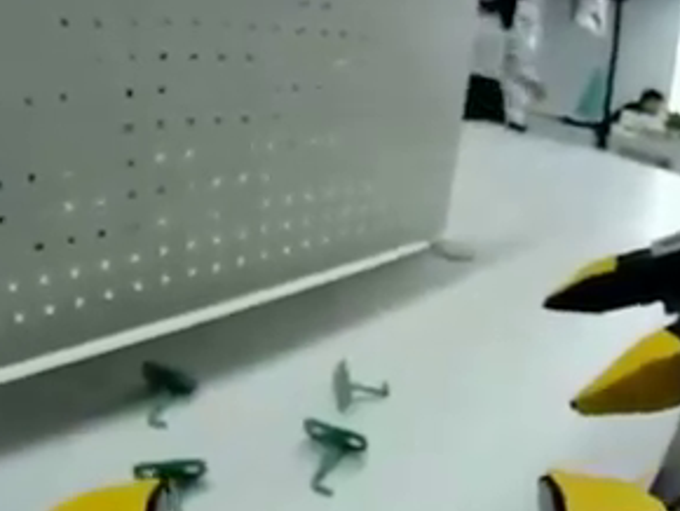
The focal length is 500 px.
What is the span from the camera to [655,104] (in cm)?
402.8

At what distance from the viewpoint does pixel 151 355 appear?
382mm

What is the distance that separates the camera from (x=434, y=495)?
0.277 m

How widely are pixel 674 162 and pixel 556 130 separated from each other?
4.883 ft

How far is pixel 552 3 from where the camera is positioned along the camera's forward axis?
432.8 cm

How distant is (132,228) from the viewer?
14.39 inches

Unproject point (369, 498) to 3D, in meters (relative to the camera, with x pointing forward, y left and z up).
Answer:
(0.273, -0.017, -0.145)

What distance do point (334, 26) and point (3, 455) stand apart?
43.7 centimetres

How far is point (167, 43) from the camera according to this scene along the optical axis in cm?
32.7

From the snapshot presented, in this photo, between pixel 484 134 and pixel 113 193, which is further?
pixel 484 134

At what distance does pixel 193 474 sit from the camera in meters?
0.262

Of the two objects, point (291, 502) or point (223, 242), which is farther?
point (223, 242)

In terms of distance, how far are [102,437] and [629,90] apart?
5.513m

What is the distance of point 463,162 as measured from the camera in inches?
46.68

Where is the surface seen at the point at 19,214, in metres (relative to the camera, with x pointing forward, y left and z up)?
(0.295, 0.223, 0.028)

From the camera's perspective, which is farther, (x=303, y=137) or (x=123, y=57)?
(x=303, y=137)

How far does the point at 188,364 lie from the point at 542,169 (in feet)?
3.701

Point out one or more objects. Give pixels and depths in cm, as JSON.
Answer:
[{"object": "white perforated mounting plate", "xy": [106, 123], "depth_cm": 31.9}]
